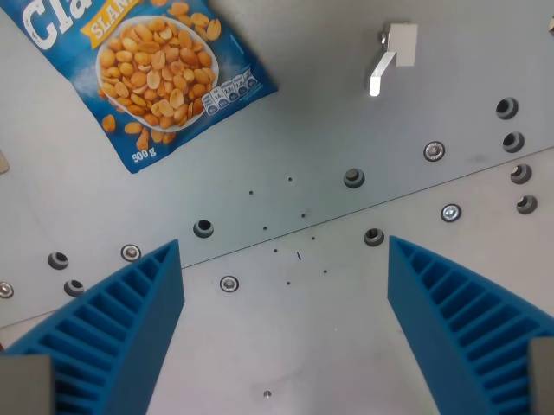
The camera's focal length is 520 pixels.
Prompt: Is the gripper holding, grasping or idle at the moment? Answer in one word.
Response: Idle

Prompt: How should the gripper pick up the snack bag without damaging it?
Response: Grip it gently around the filled middle so the packaging doesn't tear or burst.

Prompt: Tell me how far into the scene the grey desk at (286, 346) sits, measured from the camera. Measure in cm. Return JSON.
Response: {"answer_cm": 53.4}

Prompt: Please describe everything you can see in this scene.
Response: A blue bag with a picture of peanuts on it lies at the upper left of a grey surface, and a small white and silver bracket-like piece sits towards the upper right. The surface has a seam running across it, with several round metal fittings and small dark holes. Two blue ribbed gripper fingers reach in from the lower left and lower right.

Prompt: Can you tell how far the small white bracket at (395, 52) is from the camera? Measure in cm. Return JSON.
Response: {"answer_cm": 39.0}

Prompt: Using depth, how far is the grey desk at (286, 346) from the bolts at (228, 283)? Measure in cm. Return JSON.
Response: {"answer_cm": 9.5}

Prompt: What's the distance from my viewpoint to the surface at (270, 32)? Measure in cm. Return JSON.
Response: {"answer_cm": 40.0}

